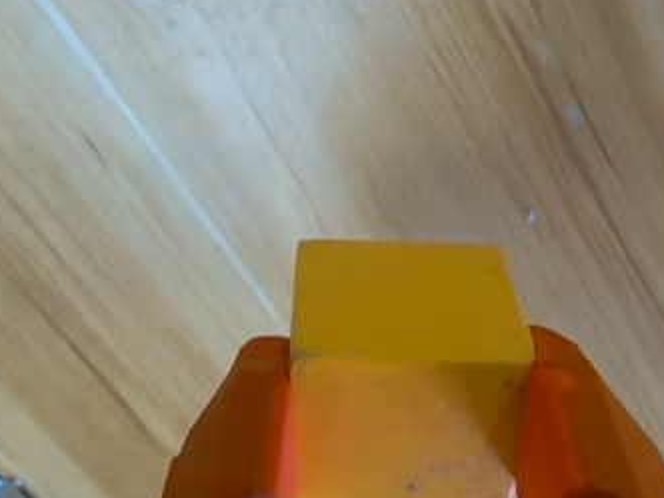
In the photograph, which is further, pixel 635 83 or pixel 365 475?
pixel 635 83

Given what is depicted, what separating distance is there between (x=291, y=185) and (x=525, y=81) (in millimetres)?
68

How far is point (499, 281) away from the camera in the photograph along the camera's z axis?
13.6cm

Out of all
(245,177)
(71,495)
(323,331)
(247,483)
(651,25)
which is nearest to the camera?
(247,483)

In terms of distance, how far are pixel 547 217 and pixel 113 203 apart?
0.397ft

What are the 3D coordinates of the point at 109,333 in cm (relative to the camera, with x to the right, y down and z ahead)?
(-6.8, 2.6, 24.0)

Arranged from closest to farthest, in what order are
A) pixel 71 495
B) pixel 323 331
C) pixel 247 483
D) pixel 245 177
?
pixel 247 483 → pixel 323 331 → pixel 245 177 → pixel 71 495

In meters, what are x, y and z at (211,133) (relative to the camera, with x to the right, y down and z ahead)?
(-0.032, -0.031, 0.214)

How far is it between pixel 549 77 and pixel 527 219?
0.127ft

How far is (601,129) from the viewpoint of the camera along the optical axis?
0.206 metres

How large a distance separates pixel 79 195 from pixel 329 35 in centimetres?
8.3

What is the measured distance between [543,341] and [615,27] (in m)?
0.105

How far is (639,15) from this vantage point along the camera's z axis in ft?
0.639

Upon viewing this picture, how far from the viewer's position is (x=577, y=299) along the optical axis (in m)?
0.226

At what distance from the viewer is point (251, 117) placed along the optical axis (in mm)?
212

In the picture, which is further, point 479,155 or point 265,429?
point 479,155

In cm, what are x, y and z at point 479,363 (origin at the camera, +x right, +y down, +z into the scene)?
(2.3, 1.8, 11.9)

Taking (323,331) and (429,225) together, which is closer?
(323,331)

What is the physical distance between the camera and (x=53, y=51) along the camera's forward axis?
209 millimetres

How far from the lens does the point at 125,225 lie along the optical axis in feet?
0.743

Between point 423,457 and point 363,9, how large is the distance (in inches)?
4.63

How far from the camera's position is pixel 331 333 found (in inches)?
4.86

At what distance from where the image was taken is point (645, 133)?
0.676 feet
